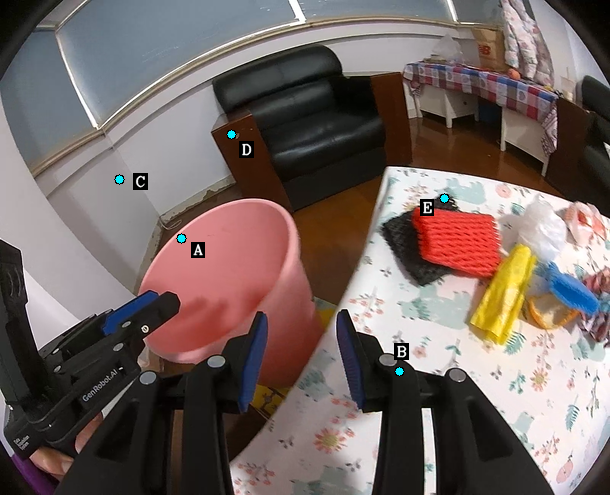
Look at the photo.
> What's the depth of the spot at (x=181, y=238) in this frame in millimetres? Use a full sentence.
Measured from the camera, the spot at (x=181, y=238) is 317 millimetres away.
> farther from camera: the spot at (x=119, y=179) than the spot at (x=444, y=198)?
yes
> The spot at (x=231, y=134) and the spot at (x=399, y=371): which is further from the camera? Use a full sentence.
Comparing how far the spot at (x=231, y=134) and the spot at (x=399, y=371) are from the camera, the farther is the spot at (x=231, y=134).
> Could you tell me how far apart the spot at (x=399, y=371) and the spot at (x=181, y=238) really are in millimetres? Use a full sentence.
The direct distance between the spot at (x=399, y=371) and the spot at (x=181, y=238) works out to 336 millimetres.
